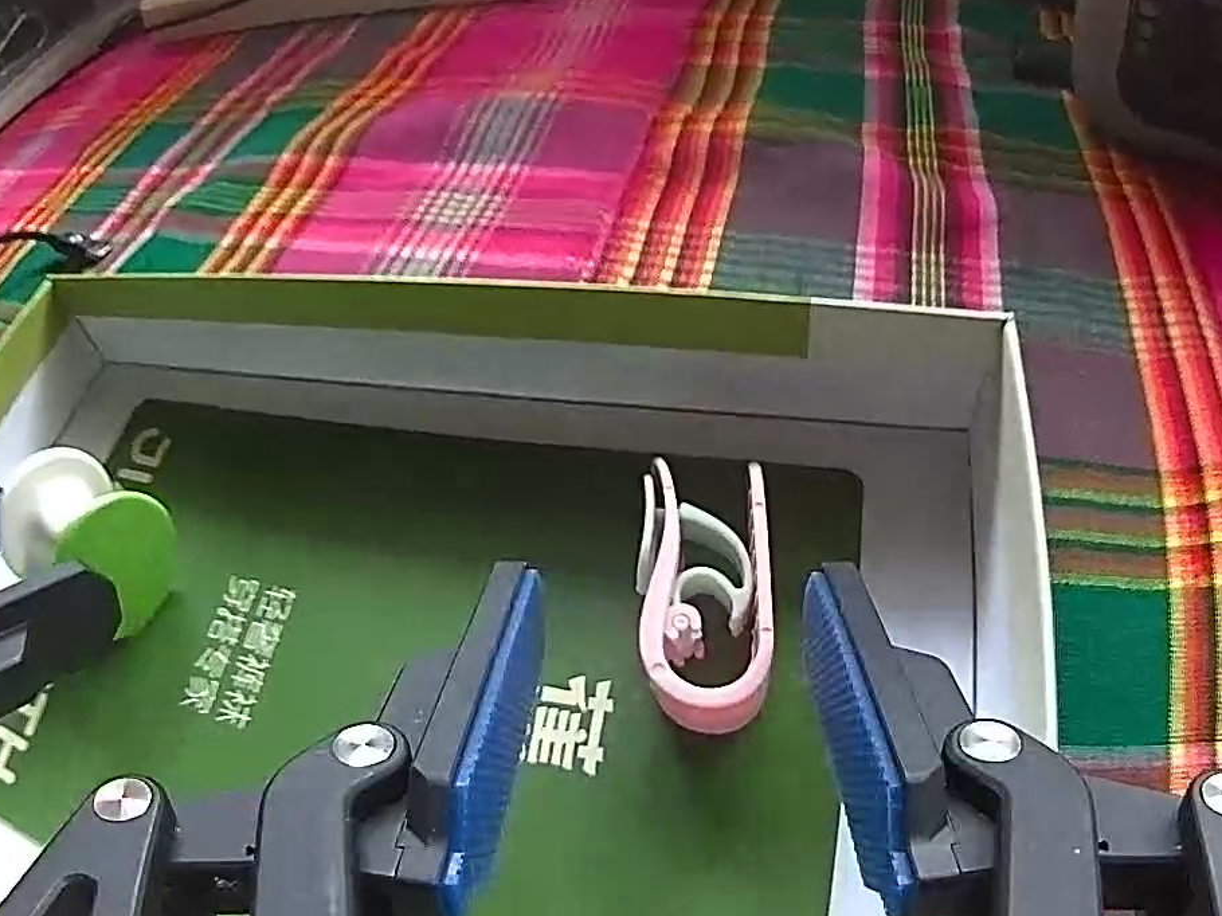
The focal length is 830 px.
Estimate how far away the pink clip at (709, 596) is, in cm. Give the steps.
Physical span ≈ 2.1 cm
Endpoints: (643, 596), (771, 596)
Apparent span = 771 − 643 = 128 px
Distance from the camera = focal length × physical span / apparent span = 830 × 2.1 / 128 = 13.6 cm
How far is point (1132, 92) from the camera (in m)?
0.221
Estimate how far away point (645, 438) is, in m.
0.172
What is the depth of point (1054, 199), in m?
0.226
